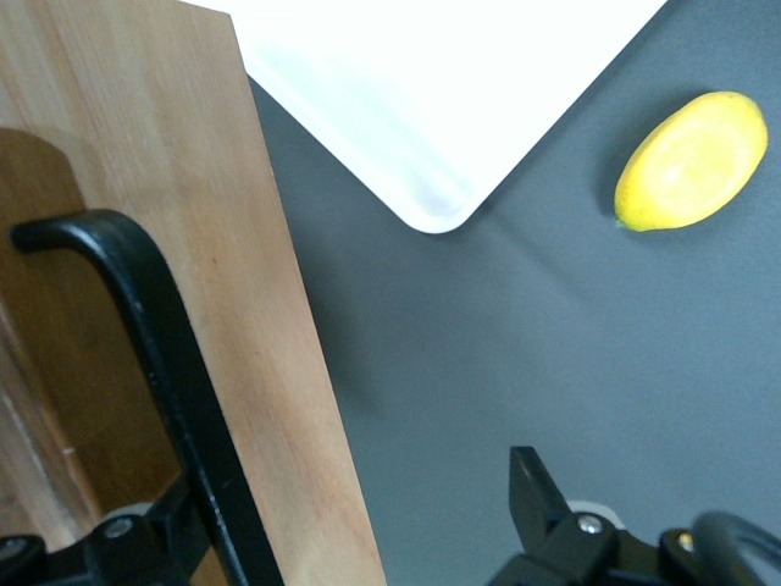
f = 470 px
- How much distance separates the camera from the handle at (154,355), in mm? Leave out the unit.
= 100
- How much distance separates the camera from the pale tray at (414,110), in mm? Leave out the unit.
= 330
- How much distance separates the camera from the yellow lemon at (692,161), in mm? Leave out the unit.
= 250
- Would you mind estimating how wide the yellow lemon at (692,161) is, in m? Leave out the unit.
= 0.056
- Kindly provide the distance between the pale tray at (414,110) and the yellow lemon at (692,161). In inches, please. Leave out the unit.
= 6.9
